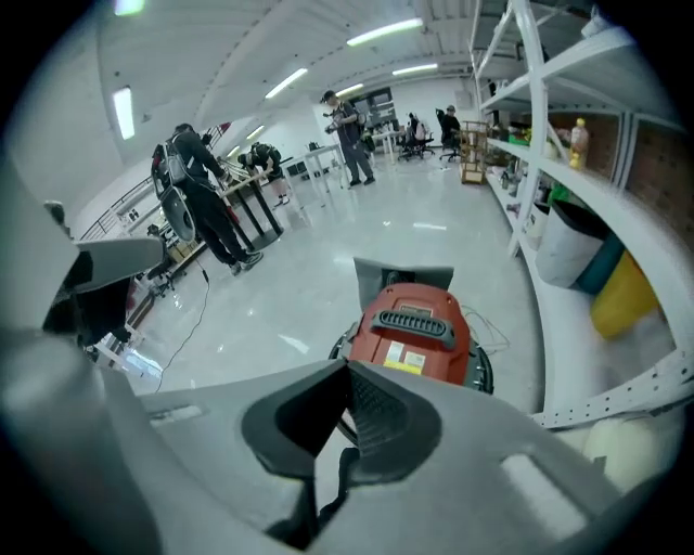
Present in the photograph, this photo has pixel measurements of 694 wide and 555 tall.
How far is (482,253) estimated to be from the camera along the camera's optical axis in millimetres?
861

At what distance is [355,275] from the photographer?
104.5 centimetres

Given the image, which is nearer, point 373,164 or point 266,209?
point 266,209

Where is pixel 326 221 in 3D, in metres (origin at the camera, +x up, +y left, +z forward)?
(0.651, 0.256, 1.813)

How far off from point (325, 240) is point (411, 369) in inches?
55.01

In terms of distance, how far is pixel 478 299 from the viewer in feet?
2.21

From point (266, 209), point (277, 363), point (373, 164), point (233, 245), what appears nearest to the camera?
point (277, 363)

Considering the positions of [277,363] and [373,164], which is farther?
[373,164]

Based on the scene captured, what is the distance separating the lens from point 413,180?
217.0cm

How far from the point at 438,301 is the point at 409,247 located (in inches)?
35.25

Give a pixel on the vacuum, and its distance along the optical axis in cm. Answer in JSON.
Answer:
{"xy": [414, 331], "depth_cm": 22.7}

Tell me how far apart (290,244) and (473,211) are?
5.974 feet

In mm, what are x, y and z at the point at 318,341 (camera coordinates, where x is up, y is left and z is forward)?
(-323, 155, 782)

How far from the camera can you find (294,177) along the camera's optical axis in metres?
5.09

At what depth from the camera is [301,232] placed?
5.867ft

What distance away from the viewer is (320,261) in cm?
126.3

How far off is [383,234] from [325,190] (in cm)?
232.1

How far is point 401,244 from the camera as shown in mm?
1142

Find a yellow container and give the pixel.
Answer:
(624, 294)
